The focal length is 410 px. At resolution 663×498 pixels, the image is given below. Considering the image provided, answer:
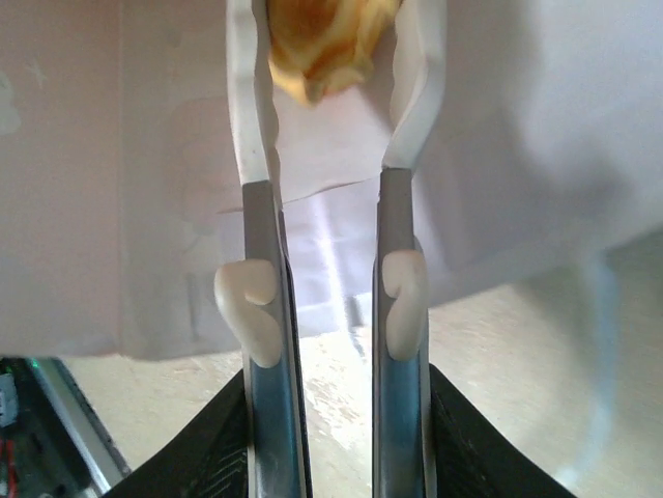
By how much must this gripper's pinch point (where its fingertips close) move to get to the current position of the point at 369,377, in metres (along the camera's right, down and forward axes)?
(0.015, 0.025, 0.085)

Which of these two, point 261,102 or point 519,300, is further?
point 519,300

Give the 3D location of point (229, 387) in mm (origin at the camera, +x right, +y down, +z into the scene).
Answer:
(-21, 29, 83)

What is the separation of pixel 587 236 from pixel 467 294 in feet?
0.15

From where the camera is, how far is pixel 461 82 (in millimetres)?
157

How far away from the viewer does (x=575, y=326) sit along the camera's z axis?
0.15 m

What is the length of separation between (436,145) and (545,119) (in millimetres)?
40

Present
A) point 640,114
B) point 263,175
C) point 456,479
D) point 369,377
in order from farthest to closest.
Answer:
point 369,377 > point 640,114 > point 263,175 > point 456,479

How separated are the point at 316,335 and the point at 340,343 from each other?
12mm

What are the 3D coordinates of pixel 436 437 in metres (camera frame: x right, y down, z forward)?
(0.020, 0.037, 0.078)

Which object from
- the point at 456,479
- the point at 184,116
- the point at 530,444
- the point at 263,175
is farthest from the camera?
the point at 184,116

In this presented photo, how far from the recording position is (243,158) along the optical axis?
92 millimetres

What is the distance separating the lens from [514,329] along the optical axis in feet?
0.51

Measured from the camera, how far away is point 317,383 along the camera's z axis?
19.2cm

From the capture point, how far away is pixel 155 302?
0.24m

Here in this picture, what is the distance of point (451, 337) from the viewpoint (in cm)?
16.5

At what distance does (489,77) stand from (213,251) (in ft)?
0.50

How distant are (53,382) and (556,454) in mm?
303

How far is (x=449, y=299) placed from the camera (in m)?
0.17

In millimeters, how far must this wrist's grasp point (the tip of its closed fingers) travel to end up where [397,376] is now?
24

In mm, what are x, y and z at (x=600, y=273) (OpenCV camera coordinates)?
(95, 9, 143)

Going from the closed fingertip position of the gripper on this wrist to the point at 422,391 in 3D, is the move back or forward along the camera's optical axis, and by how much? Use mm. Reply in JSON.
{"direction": "back", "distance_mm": 19}

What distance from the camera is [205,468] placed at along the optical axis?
0.06m

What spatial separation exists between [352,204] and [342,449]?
0.11m

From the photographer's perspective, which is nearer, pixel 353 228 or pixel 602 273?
pixel 602 273

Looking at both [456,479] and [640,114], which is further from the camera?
[640,114]

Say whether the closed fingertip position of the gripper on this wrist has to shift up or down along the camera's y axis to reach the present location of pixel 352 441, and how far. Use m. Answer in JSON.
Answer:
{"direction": "down", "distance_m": 0.057}
